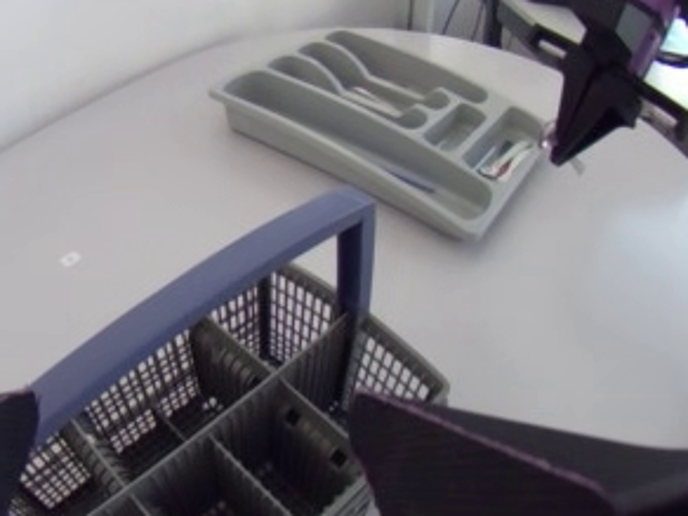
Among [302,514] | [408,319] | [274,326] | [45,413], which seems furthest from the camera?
[408,319]

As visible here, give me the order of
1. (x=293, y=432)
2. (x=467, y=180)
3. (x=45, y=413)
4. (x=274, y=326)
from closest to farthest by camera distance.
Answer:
(x=45, y=413)
(x=293, y=432)
(x=274, y=326)
(x=467, y=180)

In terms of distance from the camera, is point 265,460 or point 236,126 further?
point 236,126

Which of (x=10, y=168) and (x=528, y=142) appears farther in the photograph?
(x=528, y=142)

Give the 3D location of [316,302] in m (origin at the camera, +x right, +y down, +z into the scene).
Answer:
(-0.017, 0.028, 0.334)

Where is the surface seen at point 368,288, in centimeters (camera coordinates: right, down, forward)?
(1.4, 1.7, 29.6)

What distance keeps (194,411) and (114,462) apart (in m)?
0.106

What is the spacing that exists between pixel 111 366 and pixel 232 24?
859mm

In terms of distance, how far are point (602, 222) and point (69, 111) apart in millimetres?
730

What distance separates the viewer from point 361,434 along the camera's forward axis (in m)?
0.108

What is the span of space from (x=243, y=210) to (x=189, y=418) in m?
0.251

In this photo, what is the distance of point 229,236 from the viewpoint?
0.511 metres

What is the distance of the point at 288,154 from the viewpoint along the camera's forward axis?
0.611 m

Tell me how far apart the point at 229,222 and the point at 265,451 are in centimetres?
26.4

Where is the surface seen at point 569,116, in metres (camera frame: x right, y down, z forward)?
(0.185, -0.110, 0.391)

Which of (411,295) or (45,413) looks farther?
(411,295)

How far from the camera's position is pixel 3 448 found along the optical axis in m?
0.075

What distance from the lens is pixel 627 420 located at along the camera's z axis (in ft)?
1.334

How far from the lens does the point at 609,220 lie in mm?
592

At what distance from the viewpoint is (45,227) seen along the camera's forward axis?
501 millimetres

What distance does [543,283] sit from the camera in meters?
0.507

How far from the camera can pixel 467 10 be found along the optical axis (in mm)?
1479

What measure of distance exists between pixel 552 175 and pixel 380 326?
43.9 cm
